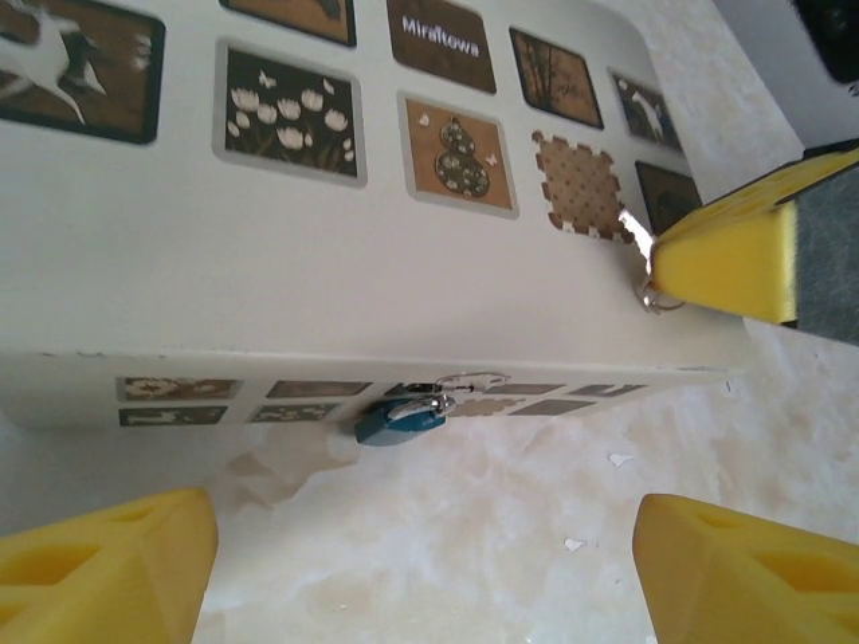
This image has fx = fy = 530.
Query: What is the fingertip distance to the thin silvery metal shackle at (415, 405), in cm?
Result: 7.2
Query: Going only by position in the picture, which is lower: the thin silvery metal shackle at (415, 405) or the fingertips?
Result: the fingertips
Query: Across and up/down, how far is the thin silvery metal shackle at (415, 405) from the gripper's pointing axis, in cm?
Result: 0.3 left and 2.3 down
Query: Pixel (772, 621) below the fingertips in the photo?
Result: yes
